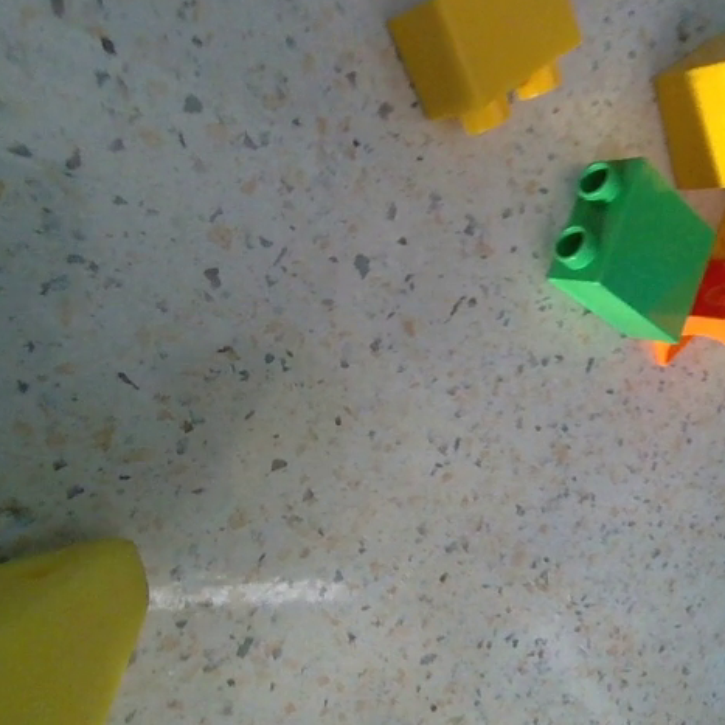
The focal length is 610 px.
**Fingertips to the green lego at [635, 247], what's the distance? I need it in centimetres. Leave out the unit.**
8.6

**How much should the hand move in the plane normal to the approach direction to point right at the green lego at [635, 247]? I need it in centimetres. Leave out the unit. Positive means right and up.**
(4.4, 3.1)

